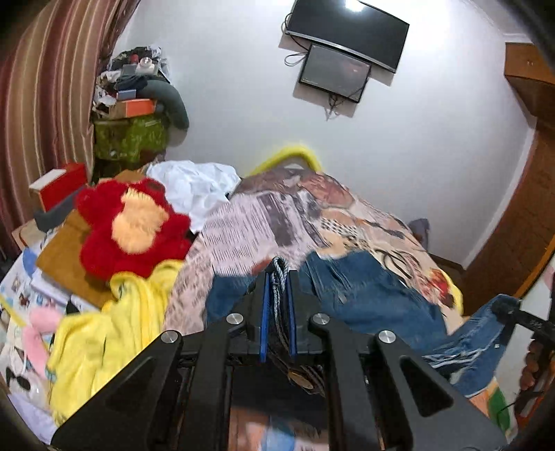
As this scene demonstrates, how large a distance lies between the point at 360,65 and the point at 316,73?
29.0 centimetres

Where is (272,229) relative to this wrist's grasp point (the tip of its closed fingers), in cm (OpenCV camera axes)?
(-1.4, -1.9, 40.3)

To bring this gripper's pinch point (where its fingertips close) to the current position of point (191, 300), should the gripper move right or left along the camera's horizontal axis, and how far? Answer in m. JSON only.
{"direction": "left", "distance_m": 0.147}

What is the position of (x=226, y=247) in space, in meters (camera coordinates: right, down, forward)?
(-0.112, 0.054, 0.456)

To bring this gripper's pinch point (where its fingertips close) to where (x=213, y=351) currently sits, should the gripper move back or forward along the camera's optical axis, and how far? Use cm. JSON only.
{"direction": "back", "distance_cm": 7.3}

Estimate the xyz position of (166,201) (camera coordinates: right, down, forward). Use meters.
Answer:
(-0.271, -0.053, 0.468)

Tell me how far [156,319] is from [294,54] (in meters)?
1.482

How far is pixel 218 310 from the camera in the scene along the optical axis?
0.287 metres

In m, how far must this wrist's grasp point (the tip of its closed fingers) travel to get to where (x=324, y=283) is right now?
0.277

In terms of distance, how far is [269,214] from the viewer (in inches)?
22.18

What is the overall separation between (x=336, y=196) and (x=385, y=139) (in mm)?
938

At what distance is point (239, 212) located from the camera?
54.4 cm

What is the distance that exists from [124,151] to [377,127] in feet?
5.466

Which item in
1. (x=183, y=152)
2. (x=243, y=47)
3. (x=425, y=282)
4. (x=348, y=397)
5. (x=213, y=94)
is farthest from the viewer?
(x=183, y=152)

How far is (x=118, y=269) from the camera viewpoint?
319 millimetres

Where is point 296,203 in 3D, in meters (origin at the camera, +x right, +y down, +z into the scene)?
(0.055, -0.058, 0.629)

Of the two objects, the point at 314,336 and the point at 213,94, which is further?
the point at 213,94

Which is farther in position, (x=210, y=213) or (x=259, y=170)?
(x=259, y=170)

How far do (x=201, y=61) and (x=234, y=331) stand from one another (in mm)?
1642

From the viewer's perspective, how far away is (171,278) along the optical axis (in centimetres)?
36.5

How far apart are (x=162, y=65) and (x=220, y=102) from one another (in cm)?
58.3

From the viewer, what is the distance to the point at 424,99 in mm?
1036

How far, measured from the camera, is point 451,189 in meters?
1.342

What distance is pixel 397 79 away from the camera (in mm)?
1014

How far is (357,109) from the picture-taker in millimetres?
1191

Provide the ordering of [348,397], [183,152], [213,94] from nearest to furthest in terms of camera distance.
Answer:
[348,397] → [213,94] → [183,152]
